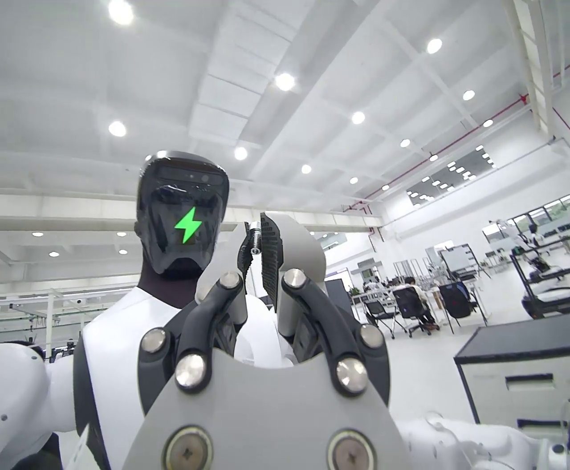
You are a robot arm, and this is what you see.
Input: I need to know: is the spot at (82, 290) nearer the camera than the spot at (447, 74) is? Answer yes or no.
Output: No.
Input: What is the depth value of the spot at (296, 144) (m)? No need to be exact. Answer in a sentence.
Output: The distance from the camera to the spot at (296, 144) is 4.6 m.
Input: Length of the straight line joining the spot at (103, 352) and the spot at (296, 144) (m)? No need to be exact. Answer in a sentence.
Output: Measured point to point, the spot at (103, 352) and the spot at (296, 144) are 4.8 m apart.
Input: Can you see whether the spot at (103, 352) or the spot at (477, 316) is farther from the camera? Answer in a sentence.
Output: Checking the spot at (103, 352) against the spot at (477, 316), the farther from the camera turns out to be the spot at (477, 316).
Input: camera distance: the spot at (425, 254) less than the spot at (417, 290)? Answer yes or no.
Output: No.
